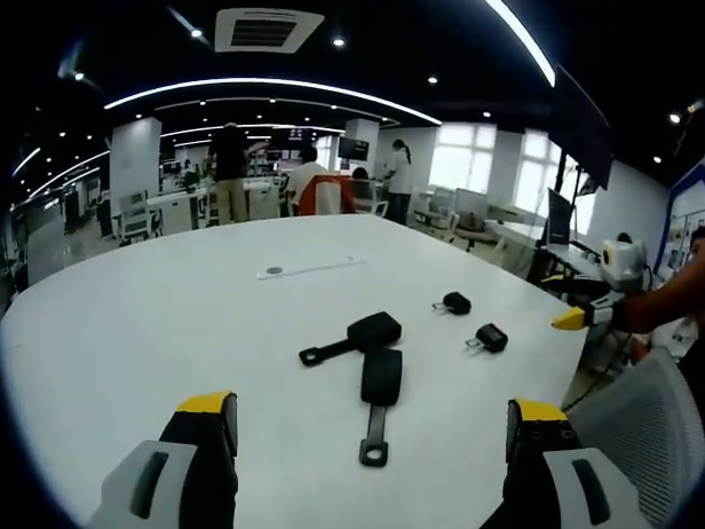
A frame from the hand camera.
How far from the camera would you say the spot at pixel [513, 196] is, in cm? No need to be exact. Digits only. 393
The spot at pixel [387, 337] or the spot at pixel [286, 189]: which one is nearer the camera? spot at pixel [387, 337]
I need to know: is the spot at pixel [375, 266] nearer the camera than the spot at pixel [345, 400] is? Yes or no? no
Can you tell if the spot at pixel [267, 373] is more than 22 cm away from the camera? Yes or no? yes
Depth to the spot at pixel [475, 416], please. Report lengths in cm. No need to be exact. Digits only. 23
